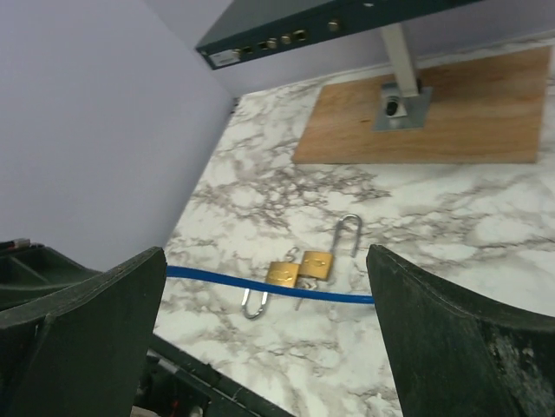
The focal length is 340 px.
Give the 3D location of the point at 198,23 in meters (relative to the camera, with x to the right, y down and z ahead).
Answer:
(-0.207, -0.474, 0.856)

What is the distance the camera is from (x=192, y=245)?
0.82 metres

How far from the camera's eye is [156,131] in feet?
2.93

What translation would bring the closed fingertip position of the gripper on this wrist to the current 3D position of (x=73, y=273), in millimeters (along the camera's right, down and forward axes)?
(-136, 24, 83)

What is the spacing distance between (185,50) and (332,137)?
0.53 metres

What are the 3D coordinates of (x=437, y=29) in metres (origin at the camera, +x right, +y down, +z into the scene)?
(0.303, -0.346, 0.648)

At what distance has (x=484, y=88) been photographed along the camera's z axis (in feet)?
1.88

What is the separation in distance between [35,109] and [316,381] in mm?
740

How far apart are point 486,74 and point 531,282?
1.207ft

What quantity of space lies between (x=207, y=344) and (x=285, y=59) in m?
0.69

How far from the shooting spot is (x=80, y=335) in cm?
8.4

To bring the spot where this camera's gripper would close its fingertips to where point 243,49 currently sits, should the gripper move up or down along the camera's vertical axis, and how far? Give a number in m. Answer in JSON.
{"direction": "up", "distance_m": 0.242}

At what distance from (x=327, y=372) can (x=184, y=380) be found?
11.37 inches

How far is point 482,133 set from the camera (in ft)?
1.76

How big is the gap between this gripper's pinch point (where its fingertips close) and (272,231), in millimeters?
549

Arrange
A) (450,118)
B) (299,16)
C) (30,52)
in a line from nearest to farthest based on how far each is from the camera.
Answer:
(299,16) → (450,118) → (30,52)

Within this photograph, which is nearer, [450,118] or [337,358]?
[337,358]

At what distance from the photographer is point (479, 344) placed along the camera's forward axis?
2.58 inches

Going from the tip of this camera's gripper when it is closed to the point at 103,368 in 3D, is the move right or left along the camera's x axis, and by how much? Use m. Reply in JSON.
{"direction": "left", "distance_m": 0.043}

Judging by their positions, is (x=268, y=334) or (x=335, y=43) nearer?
(x=268, y=334)

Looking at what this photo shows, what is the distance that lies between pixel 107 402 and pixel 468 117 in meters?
0.63

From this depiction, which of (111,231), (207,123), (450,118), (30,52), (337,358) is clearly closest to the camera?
(337,358)

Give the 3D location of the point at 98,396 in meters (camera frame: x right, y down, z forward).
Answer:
(-0.050, 0.051, 0.092)

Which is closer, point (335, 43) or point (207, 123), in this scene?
point (335, 43)

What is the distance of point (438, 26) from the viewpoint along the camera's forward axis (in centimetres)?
64.2

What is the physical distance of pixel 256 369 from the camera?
0.56m

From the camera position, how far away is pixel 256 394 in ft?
1.79
